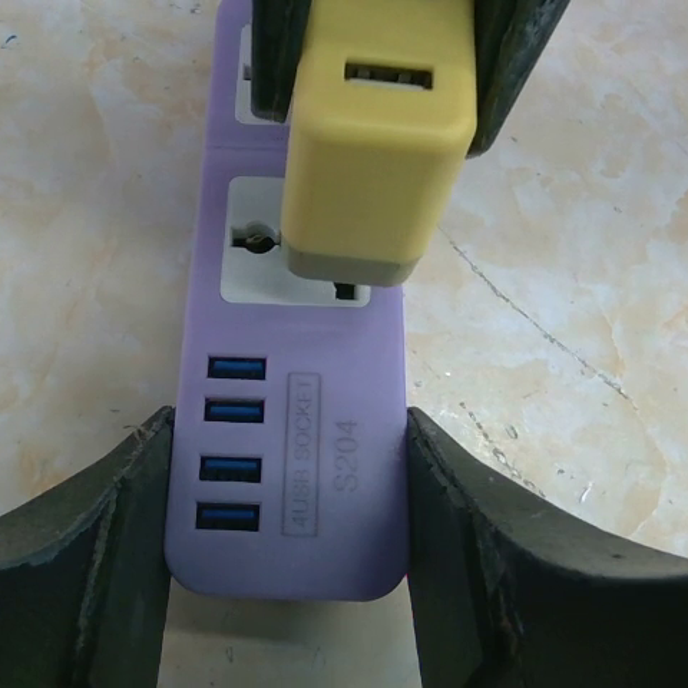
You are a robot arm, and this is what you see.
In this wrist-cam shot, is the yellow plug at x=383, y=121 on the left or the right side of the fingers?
right
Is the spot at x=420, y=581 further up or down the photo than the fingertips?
down
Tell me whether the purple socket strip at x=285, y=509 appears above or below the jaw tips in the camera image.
below
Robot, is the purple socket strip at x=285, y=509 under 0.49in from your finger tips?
no
